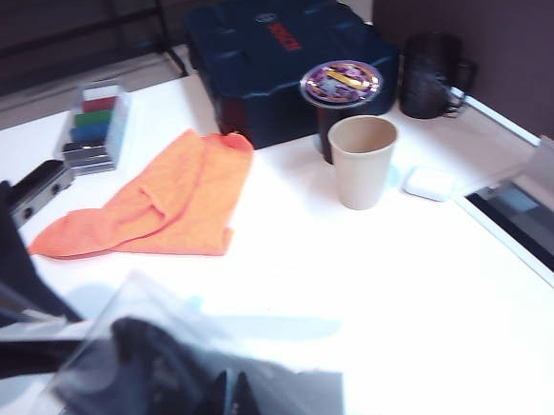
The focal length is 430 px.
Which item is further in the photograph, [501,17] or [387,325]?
[501,17]

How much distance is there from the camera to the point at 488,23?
563 millimetres

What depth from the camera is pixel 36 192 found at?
0.227m

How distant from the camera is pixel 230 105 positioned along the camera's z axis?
59.2 centimetres

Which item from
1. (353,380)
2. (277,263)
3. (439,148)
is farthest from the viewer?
(439,148)

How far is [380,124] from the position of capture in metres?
0.497

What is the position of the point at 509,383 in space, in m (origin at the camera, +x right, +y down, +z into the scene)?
(0.194, 0.147, 0.362)

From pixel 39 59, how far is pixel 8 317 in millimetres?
2680

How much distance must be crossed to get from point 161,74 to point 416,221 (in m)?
2.233

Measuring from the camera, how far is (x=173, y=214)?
529 mm

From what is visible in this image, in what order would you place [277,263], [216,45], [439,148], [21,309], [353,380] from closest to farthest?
[21,309]
[353,380]
[277,263]
[439,148]
[216,45]

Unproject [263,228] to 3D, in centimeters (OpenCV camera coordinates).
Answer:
(-1.7, 2.6, 52.0)

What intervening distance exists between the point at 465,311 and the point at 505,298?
0.043m

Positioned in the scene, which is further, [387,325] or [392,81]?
[392,81]

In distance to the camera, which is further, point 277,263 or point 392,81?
point 392,81

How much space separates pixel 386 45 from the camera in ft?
2.103

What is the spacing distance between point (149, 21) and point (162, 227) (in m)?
2.327

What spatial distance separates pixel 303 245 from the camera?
1.622ft

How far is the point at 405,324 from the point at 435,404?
7.5 centimetres

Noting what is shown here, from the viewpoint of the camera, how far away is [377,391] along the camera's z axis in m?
0.368

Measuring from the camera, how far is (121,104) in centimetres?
72.8

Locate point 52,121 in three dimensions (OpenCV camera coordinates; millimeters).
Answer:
(-389, -149, 754)

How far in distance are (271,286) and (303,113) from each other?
0.275 metres
